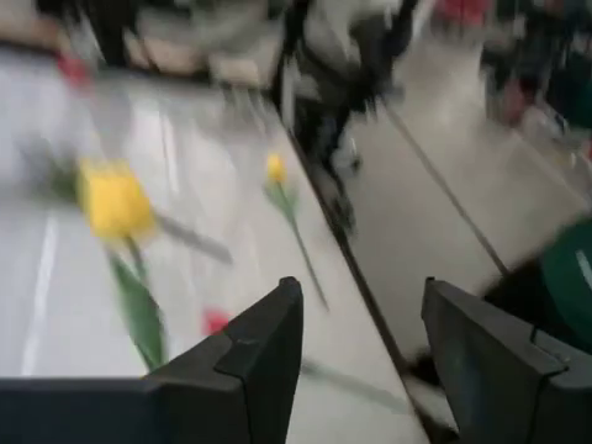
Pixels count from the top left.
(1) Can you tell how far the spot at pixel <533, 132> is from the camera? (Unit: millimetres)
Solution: 4412
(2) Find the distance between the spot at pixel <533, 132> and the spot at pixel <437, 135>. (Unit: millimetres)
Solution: 1733
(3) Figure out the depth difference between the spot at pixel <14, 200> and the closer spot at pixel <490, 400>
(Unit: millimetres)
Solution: 502
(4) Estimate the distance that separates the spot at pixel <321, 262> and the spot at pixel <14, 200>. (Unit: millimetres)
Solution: 445
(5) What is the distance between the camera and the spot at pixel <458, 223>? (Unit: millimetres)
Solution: 2588
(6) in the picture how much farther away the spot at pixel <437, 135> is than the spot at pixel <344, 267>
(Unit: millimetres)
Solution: 2859
